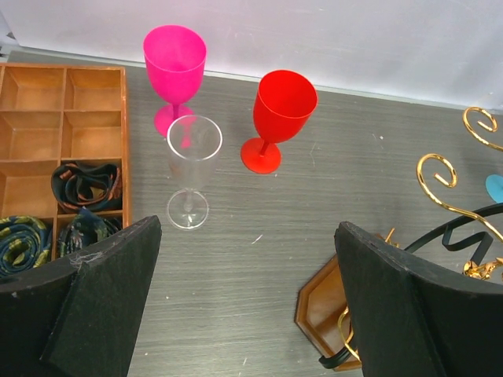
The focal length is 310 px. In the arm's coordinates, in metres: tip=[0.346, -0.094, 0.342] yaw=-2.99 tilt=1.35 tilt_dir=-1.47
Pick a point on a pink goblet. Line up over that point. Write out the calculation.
Pink goblet: at (174, 47)
Spot straight below the gripper: (199, 301)
Offset right in the picture ≈ -0.073 m
Offset up in the picture ≈ 0.329 m
Picture right, in the arm's axes = (cos(yaw), sin(yaw)) = (cos(-2.99), sin(-2.99)) = (-0.989, -0.151)
Picture up, in the arm's axes = (-sin(yaw), cos(yaw)) = (0.151, -0.989)
Move = offset right × picture right + offset up × picture up = -0.073 × (-0.989, -0.151) + 0.329 × (0.151, -0.989) = (0.122, -0.314) m
New position = tip + move = (0.346, -0.094) + (0.122, -0.314) = (0.468, -0.408) m
Length of the move = √(0.122² + (-0.314)²) = 0.337 m
Already lined up (within 0.02 m)? 0.337 ≥ 0.02, so no
